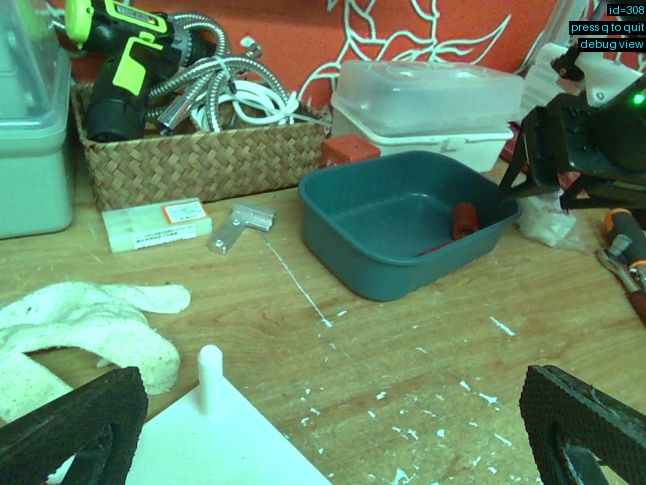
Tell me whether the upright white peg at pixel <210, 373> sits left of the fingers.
yes

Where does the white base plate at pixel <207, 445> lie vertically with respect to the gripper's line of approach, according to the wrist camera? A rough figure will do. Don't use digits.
down fourteen centimetres

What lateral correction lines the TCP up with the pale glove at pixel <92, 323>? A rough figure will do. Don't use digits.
left fifteen centimetres

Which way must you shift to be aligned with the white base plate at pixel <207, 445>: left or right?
left

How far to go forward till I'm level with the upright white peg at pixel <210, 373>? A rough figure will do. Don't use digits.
ten centimetres

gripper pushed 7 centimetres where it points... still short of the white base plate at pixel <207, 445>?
yes

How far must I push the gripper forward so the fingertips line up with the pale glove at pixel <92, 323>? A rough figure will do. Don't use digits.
thirteen centimetres

